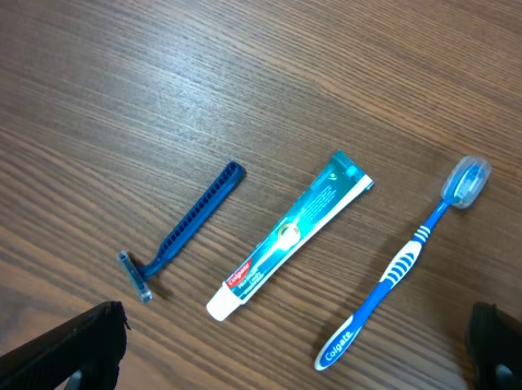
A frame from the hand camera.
Input: Please estimate how far the toothbrush at (468, 176) lies ahead of the gripper tips along its pointing axis. Use centimeters. Round it.
Output: about 15 centimeters
Input: Please estimate how far the toothpaste at (343, 180) lies ahead of the gripper tips along its pointing axis. Use centimeters. Round it.
Output: about 16 centimeters
Input: Please estimate how far the blue razor at (230, 176) lies ahead of the gripper tips along its pointing axis. Use centimeters. Round it.
Output: about 16 centimeters
Input: What's the horizontal offset of the blue razor at (230, 176) from the tool tip in this view in centimeters? Round it.
Output: 5 centimeters to the left
